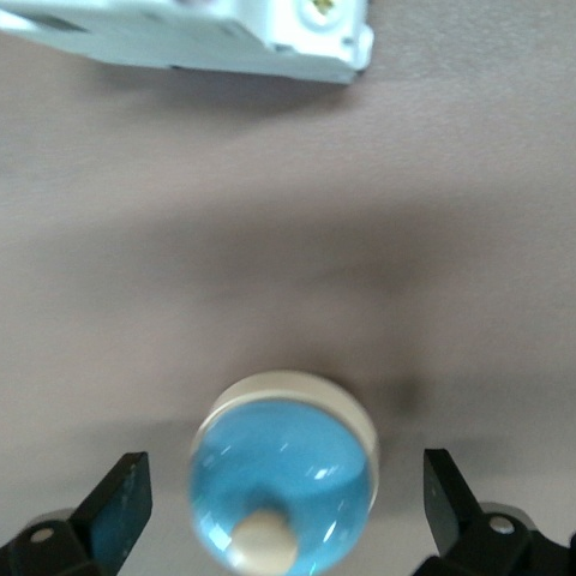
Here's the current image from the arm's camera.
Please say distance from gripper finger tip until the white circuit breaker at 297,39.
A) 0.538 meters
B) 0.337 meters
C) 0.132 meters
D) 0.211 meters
C

